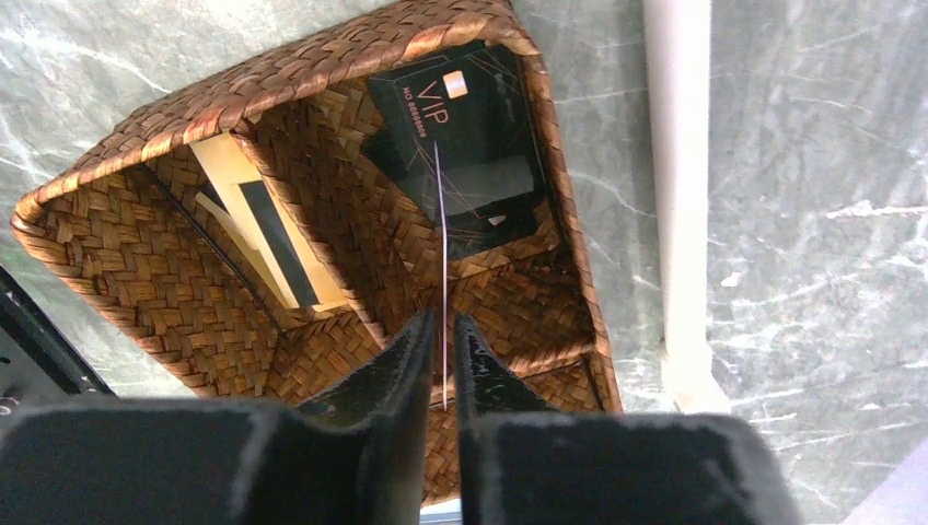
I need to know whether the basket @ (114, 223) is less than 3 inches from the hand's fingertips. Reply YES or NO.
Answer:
NO.
